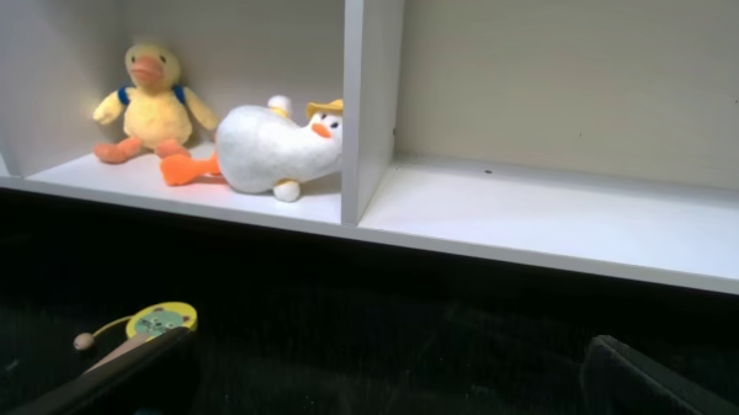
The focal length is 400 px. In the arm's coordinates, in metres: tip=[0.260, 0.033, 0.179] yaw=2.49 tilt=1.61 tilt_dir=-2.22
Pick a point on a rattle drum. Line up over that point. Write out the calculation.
Rattle drum: at (142, 328)
Where the gripper would land: below the picture
Gap right in the picture ≈ -0.196 m
Gap up in the picture ≈ 0.168 m
Picture right, in the arm's axes = (cos(yaw), sin(yaw)) = (cos(2.49), sin(2.49)) = (-0.795, 0.606)
Picture up, in the arm's axes = (-sin(yaw), cos(yaw)) = (-0.606, -0.795)
Move = gap right × picture right + gap up × picture up = -0.196 × (-0.795, 0.606) + 0.168 × (-0.606, -0.795) = (0.054, -0.252) m
New position = tip + move = (0.260, 0.033) + (0.054, -0.252) = (0.314, -0.219) m
Length of the move = √(0.054² + (-0.252)²) = 0.258 m
Lined up before moving (within 0.02 m)? 0.258 ≥ 0.02, so no
